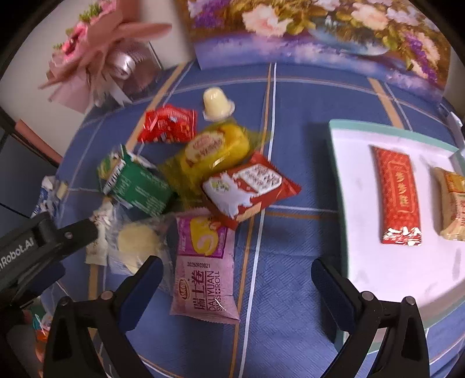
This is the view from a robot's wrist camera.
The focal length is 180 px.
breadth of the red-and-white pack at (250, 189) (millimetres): 46
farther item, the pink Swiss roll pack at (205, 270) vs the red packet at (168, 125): red packet
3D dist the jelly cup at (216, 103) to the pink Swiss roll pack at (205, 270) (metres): 0.204
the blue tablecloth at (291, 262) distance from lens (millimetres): 152
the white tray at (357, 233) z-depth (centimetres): 14.1
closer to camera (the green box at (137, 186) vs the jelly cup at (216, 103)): green box
